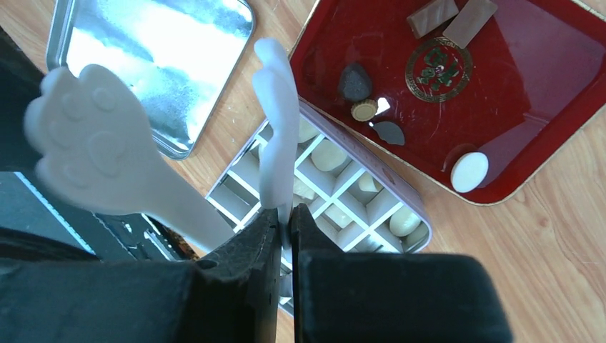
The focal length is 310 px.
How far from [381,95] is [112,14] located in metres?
0.281

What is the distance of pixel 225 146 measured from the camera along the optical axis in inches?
13.35

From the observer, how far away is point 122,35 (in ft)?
1.029

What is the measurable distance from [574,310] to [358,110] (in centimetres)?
32.6

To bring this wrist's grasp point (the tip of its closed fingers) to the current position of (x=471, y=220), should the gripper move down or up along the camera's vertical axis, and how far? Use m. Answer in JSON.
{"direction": "down", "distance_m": 0.035}

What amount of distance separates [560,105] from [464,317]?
32.1 centimetres

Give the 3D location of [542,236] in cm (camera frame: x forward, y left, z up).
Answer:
(30.9, -24.6, -6.7)

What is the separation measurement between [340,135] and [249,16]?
138mm

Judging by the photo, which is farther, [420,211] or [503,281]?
[503,281]

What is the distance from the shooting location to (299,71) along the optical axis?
291mm

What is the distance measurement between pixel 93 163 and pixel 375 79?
0.800ft

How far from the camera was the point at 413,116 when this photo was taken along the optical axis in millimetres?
288

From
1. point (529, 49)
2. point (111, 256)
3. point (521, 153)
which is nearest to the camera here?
point (529, 49)

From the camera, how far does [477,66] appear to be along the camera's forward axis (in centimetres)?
26.3

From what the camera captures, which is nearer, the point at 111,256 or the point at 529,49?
the point at 529,49

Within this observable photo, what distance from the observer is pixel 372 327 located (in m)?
0.029

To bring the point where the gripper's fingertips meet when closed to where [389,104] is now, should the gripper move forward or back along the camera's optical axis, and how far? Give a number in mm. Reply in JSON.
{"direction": "forward", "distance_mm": 138}

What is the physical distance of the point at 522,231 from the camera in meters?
0.311

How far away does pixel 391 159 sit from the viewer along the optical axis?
12.15 inches

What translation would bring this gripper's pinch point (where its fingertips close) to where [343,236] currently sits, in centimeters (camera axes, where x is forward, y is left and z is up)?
(16.4, -5.0, -5.0)

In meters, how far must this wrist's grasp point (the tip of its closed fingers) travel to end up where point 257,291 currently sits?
0.087

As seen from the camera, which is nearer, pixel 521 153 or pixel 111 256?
pixel 521 153

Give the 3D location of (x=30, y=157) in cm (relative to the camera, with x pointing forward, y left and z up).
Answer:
(10.0, 8.9, 0.4)

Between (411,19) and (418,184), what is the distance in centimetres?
15.5

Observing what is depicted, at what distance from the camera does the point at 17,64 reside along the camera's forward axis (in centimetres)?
8.9

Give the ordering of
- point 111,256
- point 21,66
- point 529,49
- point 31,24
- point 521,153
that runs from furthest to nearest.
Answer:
1. point 111,256
2. point 31,24
3. point 521,153
4. point 529,49
5. point 21,66

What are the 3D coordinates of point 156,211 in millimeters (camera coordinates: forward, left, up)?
(116, 54, -16)
